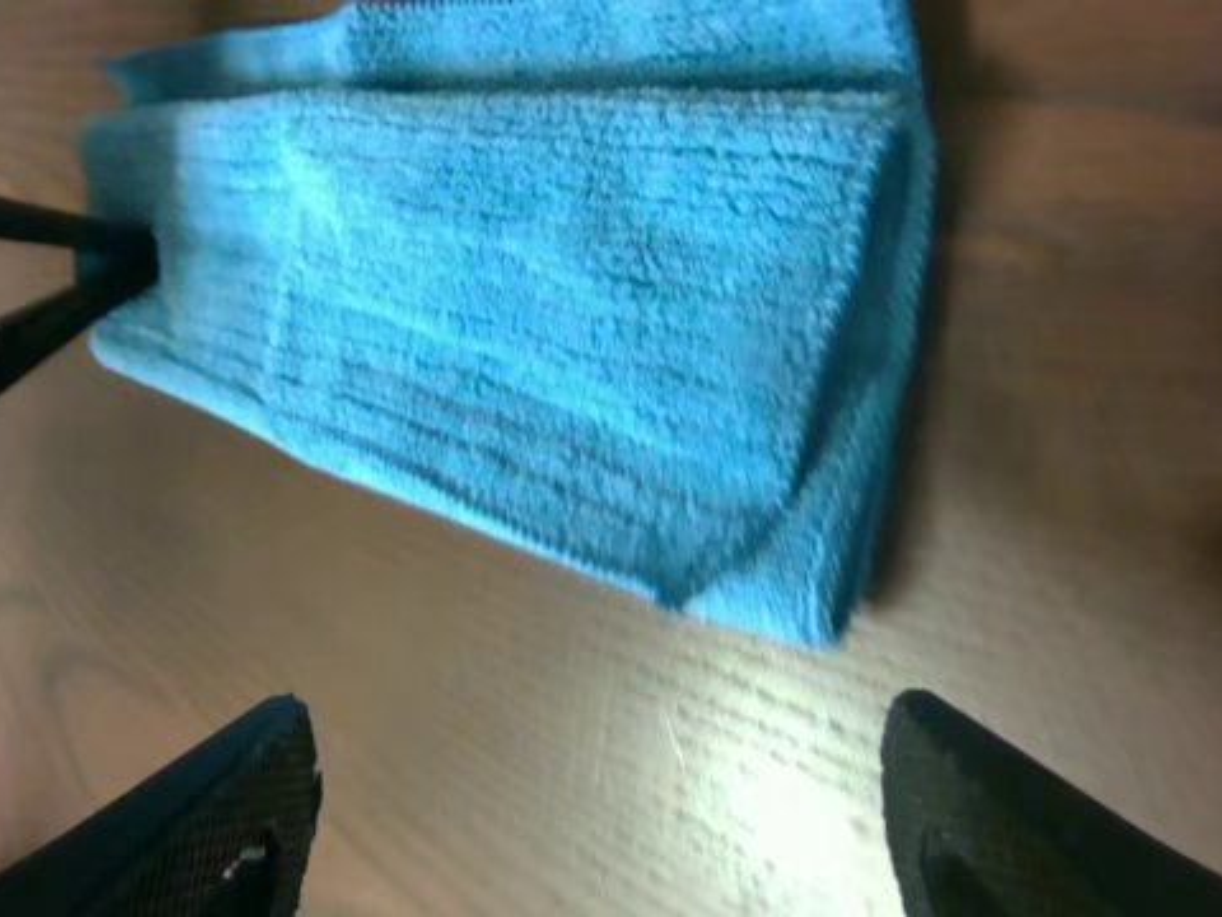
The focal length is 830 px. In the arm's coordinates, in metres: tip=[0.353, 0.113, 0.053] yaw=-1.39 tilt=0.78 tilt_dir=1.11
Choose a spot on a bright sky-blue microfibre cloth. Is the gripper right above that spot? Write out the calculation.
Bright sky-blue microfibre cloth: pixel (540, 220)
Spot straight below the gripper: (822, 654)
Gap right in the picture ≈ -0.043 m
Gap up in the picture ≈ 0.079 m
Picture right, in the arm's axes = (cos(yaw), sin(yaw)) = (cos(-1.39), sin(-1.39)) = (0.180, -0.984)
Picture up, in the arm's axes = (-sin(yaw), cos(yaw)) = (0.984, 0.180)
Move = gap right · picture right + gap up · picture up = -0.043 · (0.180, -0.984) + 0.079 · (0.984, 0.180) = (0.070, 0.057) m
Goal = tip + move = (0.353, 0.113) + (0.070, 0.057) = (0.423, 0.170) m
Distance to move = √(0.070² + 0.057²) = 0.090 m
Lined up (within 0.02 m)? 0.090 ≥ 0.02, so no
